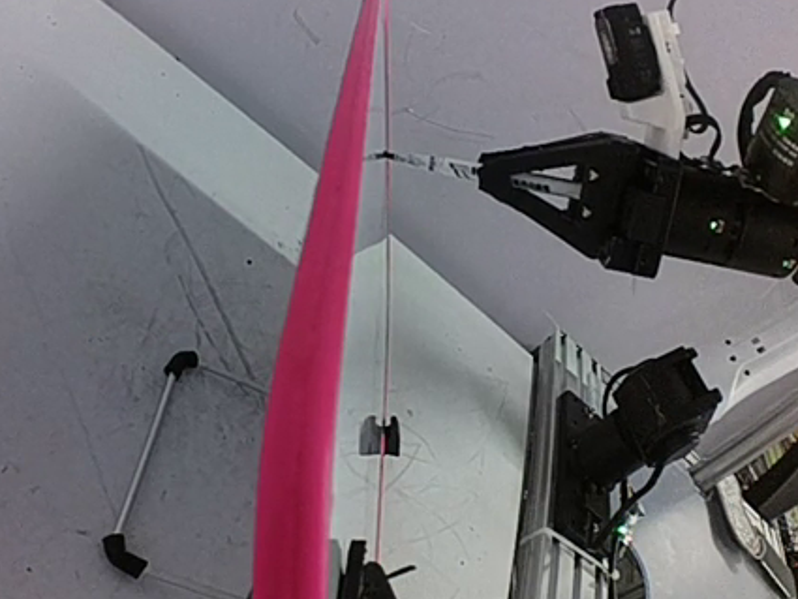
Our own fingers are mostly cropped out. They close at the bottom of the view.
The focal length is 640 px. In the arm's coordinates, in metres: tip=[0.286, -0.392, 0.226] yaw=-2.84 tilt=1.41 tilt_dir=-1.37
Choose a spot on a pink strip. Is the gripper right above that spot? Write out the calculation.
Pink strip: at (305, 395)
Going straight down, the gripper lands: below the picture
Gap right in the picture: about -0.030 m
Gap up in the picture: about -0.004 m
Picture right, in the arm's axes = (cos(yaw), sin(yaw)) = (cos(-2.84), sin(-2.84)) = (-0.955, -0.297)
Picture up, in the arm's axes = (-sin(yaw), cos(yaw)) = (0.297, -0.955)
Move = gap right * picture right + gap up * picture up = -0.030 * (-0.955, -0.297) + (-0.004) * (0.297, -0.955) = (0.027, 0.013) m
Goal = tip + move = (0.286, -0.392) + (0.027, 0.013) = (0.313, -0.379) m
Length of the move = sqrt(0.027^2 + 0.013^2) = 0.030 m
Lined up (within 0.02 m)? 0.030 >= 0.02, so no
